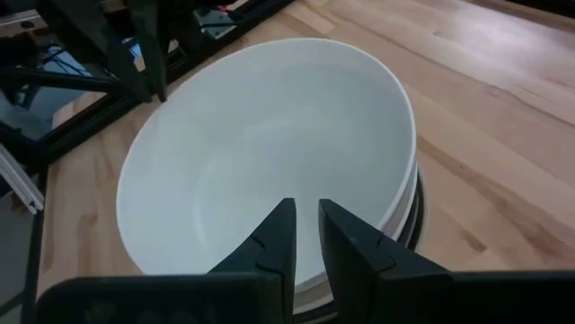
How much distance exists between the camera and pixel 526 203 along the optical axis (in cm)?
24.2

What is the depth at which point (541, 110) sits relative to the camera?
28.2 cm

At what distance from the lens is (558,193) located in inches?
9.39

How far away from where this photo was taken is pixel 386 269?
60mm

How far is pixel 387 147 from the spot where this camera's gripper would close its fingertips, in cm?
7.8

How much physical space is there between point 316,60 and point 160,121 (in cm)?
10.7

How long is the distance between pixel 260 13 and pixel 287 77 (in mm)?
429

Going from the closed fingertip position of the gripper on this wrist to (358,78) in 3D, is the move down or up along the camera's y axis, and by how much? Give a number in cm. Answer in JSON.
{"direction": "up", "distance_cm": 6.8}

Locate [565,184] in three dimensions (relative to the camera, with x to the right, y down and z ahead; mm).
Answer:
(233, 20, 240)

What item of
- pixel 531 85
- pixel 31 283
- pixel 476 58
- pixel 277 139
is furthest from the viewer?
pixel 31 283

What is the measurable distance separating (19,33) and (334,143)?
217mm

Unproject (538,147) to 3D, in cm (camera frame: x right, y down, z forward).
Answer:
(23.2, -1.2, 26.4)

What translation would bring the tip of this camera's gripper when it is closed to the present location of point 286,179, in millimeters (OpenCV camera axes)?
(-10, -3, 123)

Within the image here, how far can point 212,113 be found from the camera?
8.10 inches

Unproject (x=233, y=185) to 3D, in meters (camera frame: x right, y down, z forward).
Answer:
(-0.039, 0.019, 0.215)

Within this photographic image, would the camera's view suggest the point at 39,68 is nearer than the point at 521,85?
No

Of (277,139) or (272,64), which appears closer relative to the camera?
(272,64)

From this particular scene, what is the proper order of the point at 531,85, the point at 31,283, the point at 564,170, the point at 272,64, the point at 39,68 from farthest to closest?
the point at 39,68
the point at 31,283
the point at 531,85
the point at 564,170
the point at 272,64

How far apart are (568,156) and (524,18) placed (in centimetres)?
20.2

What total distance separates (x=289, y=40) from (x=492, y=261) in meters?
0.23

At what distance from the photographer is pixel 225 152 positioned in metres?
0.21

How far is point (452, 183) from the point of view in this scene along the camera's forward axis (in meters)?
0.27

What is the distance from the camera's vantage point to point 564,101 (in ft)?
0.92

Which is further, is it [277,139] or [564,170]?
[564,170]

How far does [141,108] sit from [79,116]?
0.434 feet

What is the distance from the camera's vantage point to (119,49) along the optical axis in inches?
6.69

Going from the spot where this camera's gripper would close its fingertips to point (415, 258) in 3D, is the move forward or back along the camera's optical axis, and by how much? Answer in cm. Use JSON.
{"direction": "back", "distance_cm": 4.5}
